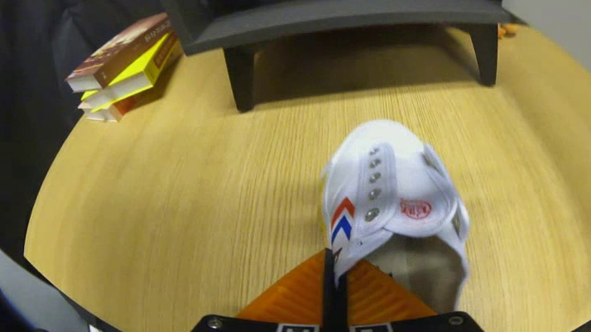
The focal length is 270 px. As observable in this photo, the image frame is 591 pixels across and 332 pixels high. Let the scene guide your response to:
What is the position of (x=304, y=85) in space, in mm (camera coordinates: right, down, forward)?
(9, -111, 314)

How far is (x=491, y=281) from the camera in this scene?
14.7 cm

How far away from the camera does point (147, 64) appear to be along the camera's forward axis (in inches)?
13.81

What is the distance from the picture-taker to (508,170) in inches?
7.52

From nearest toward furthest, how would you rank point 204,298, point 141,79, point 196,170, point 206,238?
point 204,298 < point 206,238 < point 196,170 < point 141,79

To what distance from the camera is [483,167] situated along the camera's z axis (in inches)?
7.91

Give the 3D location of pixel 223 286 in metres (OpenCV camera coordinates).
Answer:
(-0.063, 0.114, 0.199)

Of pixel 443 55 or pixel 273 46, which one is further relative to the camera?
pixel 273 46

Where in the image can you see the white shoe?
(391, 191)

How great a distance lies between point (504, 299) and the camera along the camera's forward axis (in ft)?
0.440

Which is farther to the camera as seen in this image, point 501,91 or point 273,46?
point 273,46

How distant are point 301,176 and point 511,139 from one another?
214 millimetres

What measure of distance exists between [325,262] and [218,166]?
0.177m

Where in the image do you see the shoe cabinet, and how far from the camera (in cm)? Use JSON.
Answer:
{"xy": [329, 12], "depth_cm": 20.7}

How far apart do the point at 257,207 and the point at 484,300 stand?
0.679 feet

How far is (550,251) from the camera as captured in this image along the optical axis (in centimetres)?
13.9

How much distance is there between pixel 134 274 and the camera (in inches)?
8.63

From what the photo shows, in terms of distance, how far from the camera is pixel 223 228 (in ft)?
0.756

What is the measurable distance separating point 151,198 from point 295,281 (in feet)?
0.722
